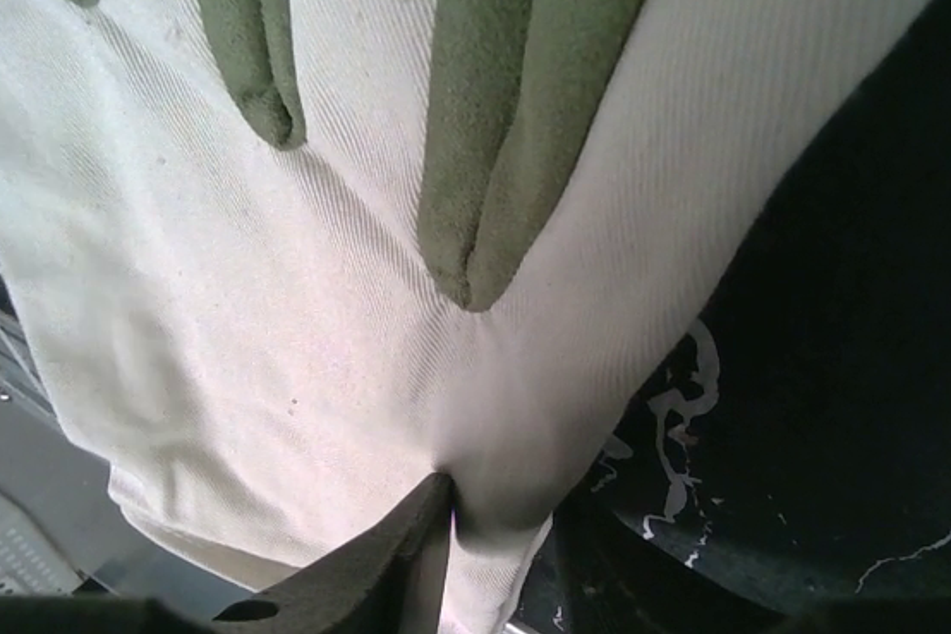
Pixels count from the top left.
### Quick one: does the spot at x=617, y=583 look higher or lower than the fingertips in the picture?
lower

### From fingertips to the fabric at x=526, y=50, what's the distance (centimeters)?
approx. 9.4cm

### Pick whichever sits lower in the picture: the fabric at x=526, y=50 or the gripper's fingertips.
the gripper's fingertips

